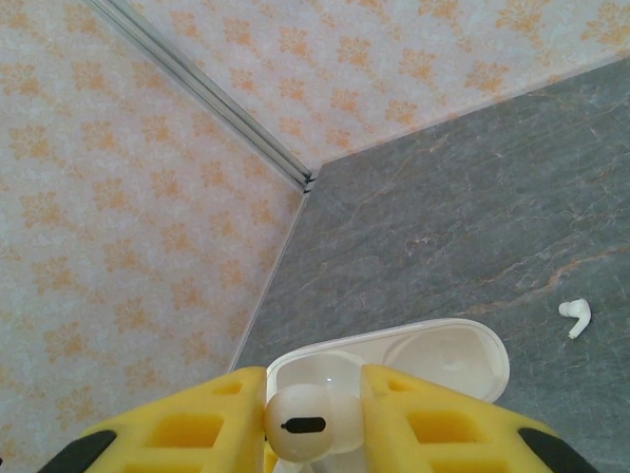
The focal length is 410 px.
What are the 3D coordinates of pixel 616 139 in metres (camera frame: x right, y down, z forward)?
(0.301, -0.096, 0.406)

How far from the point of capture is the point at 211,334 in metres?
0.72

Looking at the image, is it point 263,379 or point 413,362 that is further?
point 413,362

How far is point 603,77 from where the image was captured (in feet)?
1.51

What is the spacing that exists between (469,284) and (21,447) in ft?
1.95

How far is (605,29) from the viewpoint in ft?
1.48

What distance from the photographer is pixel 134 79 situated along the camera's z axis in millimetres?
683

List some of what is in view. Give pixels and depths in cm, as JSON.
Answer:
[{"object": "loose white earbud", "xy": [581, 310], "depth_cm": 33.2}, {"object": "open case", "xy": [438, 355], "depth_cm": 10.4}, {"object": "grey tabletop", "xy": [479, 223], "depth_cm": 46.8}]

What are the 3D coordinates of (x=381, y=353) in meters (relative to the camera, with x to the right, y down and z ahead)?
(0.017, 0.030, 0.106)

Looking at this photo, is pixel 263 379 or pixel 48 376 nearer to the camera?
pixel 263 379

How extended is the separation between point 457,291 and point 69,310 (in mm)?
525

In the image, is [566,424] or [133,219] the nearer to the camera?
[566,424]

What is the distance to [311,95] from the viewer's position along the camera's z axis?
2.284 ft

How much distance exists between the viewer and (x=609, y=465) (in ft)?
0.91

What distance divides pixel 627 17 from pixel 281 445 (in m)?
0.56

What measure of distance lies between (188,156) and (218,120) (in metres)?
0.10

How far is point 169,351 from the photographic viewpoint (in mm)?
673

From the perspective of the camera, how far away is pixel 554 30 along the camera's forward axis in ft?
1.54
